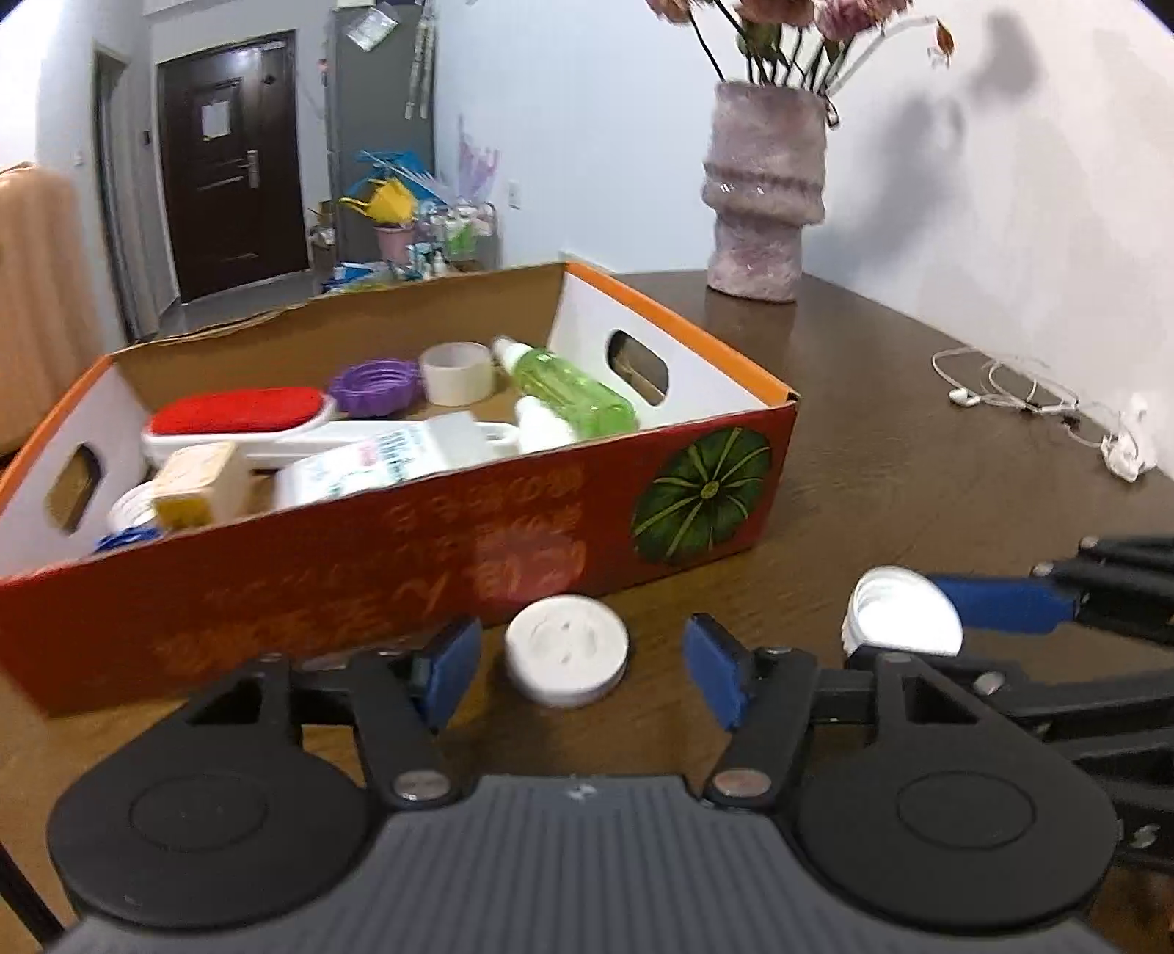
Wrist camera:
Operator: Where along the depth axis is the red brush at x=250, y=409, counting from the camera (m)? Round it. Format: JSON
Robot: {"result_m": 0.26}
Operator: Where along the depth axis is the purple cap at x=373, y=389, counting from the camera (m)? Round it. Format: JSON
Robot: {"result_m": 0.30}
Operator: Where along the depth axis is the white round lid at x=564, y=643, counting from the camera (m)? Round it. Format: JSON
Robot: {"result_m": 0.17}
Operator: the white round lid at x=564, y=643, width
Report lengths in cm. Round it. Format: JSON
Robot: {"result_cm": 4}
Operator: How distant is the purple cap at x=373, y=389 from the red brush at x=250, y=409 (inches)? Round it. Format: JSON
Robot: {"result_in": 3}
